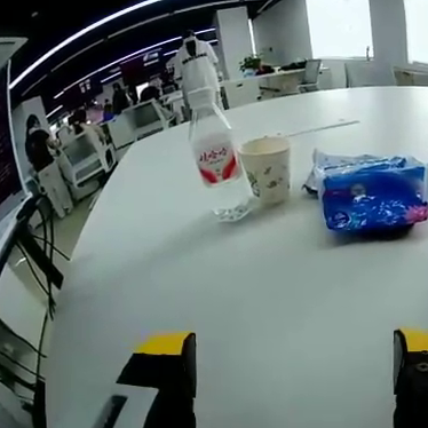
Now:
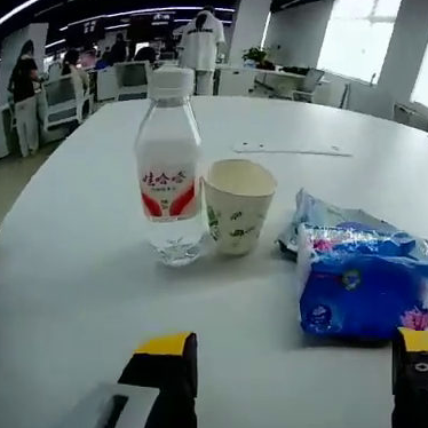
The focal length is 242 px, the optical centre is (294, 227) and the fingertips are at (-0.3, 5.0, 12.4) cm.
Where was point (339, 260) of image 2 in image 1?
[344, 178]
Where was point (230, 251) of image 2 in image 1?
[270, 200]
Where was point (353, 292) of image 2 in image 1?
[362, 199]
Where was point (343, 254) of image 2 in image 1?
[347, 175]
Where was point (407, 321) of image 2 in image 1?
[411, 213]
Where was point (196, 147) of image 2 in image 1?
[229, 131]
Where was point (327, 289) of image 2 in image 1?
[341, 201]
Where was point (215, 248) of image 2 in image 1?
[259, 202]
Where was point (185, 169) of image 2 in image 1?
[226, 146]
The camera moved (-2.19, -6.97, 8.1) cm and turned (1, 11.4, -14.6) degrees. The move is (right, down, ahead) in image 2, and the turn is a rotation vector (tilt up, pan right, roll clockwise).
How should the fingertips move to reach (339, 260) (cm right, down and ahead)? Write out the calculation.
In image 1: (344, 178)
Lens distortion: small
Corrected for the turn = (344, 178) rotated by (-1, -11.4, 14.6) degrees = (305, 191)
Parallax in y = 191 − 260 = -69 px
Pixels from centre = 191 − 227 = -36 px
Depth = (focal length × move down − pixels from centre × move ahead) ÷ parallax = (242 × (-6.97) − (-36) × 8.1) ÷ (-69) = (-1686.74 − (-291.6)) ÷ (-69) = -1395.14 ÷ (-69) = 20.2 cm
Right of the camera = (x − centre x) × depth ÷ focal length = (339 − 294) × 20.2 ÷ 242 = 3.8 cm
Down from the camera = (y − centre y) × depth ÷ focal length = (260 − 227) × 20.2 ÷ 242 = 2.8 cm
From the fingertips = (right, down, depth) − fingertips = (3.8, 2.8, 20.2) − (-0.3, 5.0, 12.4) = (4.1, -2.2, 7.8) cm
Is that point where the fingertips would close? no
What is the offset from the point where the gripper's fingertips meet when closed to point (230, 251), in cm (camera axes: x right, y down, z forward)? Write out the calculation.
In image 1: (270, 200)
Lens distortion: small
Corrected for the turn = (270, 200) rotated by (-1, -11.4, 14.6) degrees = (228, 192)
Parallax in y = 192 − 251 = -59 px
Pixels from centre = 192 − 227 = -35 px
Depth = (focal length × move down − pixels from centre × move ahead) ÷ parallax = (242 × (-6.97) − (-35) × 8.1) ÷ (-59) = (-1686.74 − (-283.5)) ÷ (-59) = -1403.24 ÷ (-59) = 23.8 cm
Right of the camera ≈ -6.5 cm
Down from the camera ≈ 2.4 cm
From the fingertips = (right, down, depth) − fingertips = (-6.5, 2.4, 23.8) − (-0.3, 5.0, 12.4) = (-6.2, -2.6, 11.4) cm
Is that point where the fingertips would close? no
